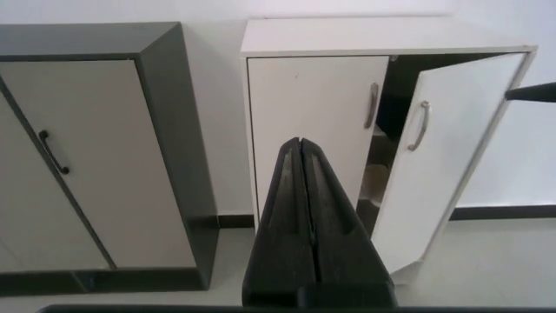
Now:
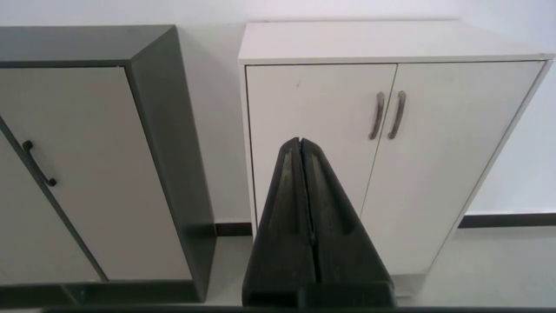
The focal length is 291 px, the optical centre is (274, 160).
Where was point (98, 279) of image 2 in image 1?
[107, 266]
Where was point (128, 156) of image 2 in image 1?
[136, 145]
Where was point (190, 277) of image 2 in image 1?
[195, 265]
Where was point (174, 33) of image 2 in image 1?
[179, 29]
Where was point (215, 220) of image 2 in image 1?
[218, 212]
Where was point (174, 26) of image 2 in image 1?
[179, 23]
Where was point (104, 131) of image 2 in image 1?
[115, 122]
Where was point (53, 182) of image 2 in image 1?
[66, 170]
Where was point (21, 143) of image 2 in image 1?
[37, 133]
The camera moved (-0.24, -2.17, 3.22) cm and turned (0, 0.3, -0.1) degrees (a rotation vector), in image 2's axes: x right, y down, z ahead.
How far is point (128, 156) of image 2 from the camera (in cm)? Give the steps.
In image 1: (136, 145)
Lens distortion: small
Without the rotation = (136, 145) rotated by (0, -0.3, 0.1) degrees = (134, 145)
Disparity in y = 145 − 156 = -11 px
Pixels from centre = 145 − 160 = -15 px
Depth = (focal length × move down − pixels from centre × move ahead) / disparity = (291 × (-2.17) − (-15) × 3.22) / (-11) = (-631.47 − (-48.3)) / (-11) = -583.17 / (-11) = 53.0 cm
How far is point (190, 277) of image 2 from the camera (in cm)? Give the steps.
In image 1: (195, 265)
Lens distortion: small
Without the rotation = (195, 265) rotated by (0, -0.3, 0.1) degrees = (193, 265)
Disparity in y = 265 − 277 = -12 px
Pixels from centre = 265 − 160 = 105 px
Depth = (focal length × move down − pixels from centre × move ahead) / disparity = (291 × (-2.17) − 105 × 3.22) / (-12) = (-631.47 − 338.1) / (-12) = -969.57 / (-12) = 80.8 cm
